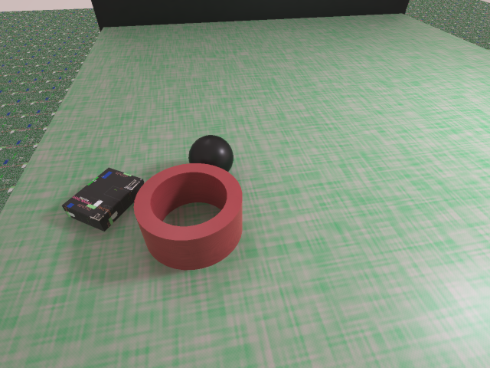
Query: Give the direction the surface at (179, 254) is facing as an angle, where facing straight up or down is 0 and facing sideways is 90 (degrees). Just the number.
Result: 90
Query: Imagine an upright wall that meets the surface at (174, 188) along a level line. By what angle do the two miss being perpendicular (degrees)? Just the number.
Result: 90
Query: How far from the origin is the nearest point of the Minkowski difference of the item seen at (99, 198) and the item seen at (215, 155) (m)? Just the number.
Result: 0.059
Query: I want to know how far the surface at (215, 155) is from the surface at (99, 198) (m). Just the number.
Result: 0.139
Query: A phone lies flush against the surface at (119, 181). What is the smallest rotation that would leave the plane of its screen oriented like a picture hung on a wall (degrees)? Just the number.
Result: 90
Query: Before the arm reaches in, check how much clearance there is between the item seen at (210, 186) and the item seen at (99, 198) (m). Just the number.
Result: 0.032
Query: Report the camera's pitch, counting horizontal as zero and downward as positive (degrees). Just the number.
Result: 43
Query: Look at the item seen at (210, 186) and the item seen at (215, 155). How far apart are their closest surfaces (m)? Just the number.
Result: 0.009
